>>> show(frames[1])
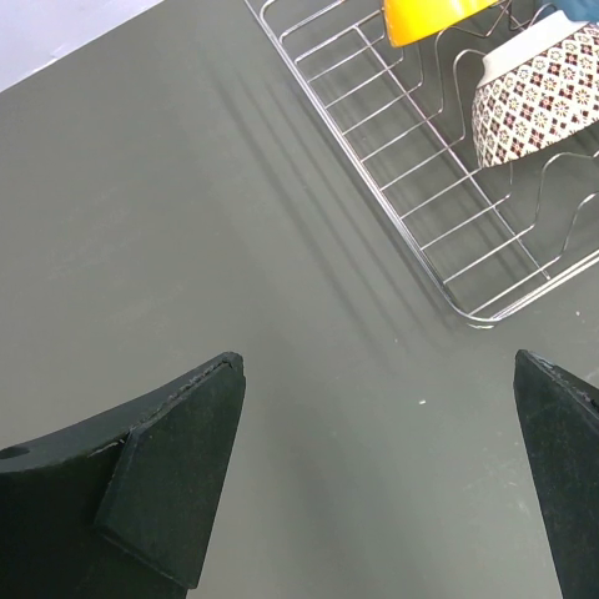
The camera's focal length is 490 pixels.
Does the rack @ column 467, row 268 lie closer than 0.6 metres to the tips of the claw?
yes
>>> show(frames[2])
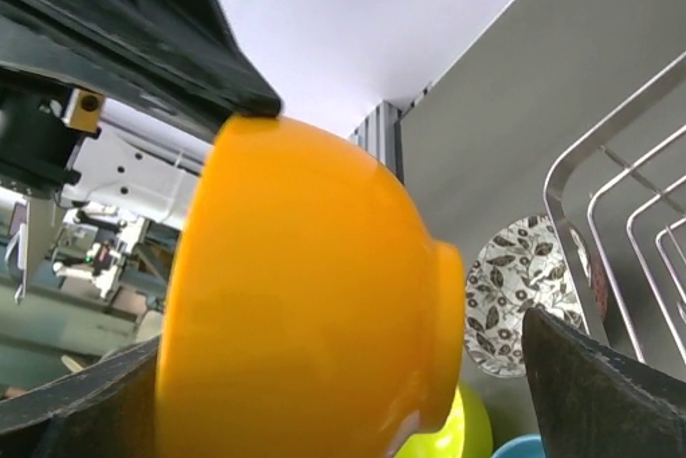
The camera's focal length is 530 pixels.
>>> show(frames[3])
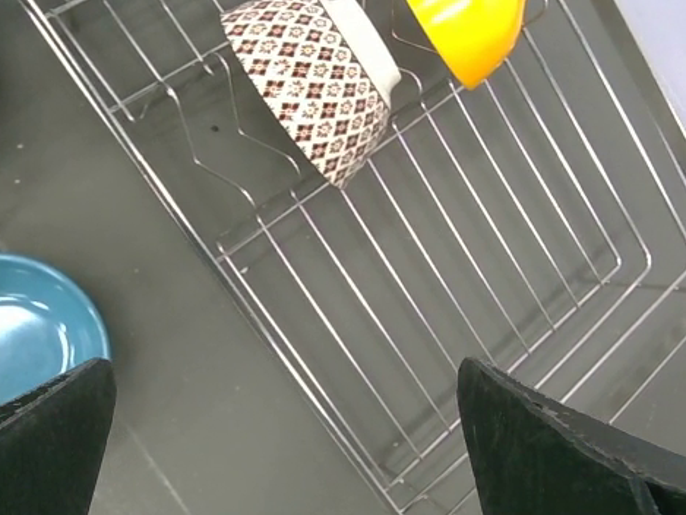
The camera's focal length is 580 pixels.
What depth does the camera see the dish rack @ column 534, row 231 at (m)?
0.464 metres
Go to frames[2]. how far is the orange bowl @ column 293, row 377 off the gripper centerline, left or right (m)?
0.013 metres left
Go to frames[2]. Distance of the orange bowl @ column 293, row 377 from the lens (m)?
0.096 metres
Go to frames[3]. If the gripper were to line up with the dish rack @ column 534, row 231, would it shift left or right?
right
